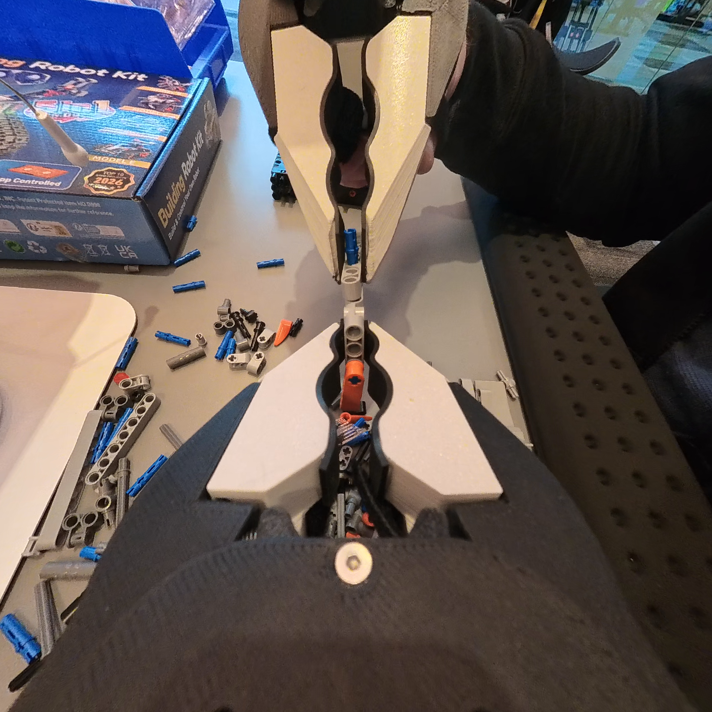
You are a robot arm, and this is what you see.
So how much further back is the surface at <2, 22> than the surface at <631, 485>, then in millimeters? Digits only. 101
how far between the surface at <197, 185> and the surface at <152, 467>
Answer in millimeters. Digits only. 268
Range to the surface at <60, 43> in millimeters? Digits only. 295
Tell me the distance between the surface at <2, 22> and the surface at <565, 166>. Answer in millimeters. Digits only. 537
Estimate depth: the surface at <565, 166>. Answer in millimeters. Digits only. 262
In the actual world, the surface at <631, 485> is how far from the surface at <60, 43> in millimeters? Digits only. 610
The surface at <197, 185> is how far from the camera in millimeters? Digits only. 297
the depth at the surface at <454, 220> in millimeters? Digits only. 337
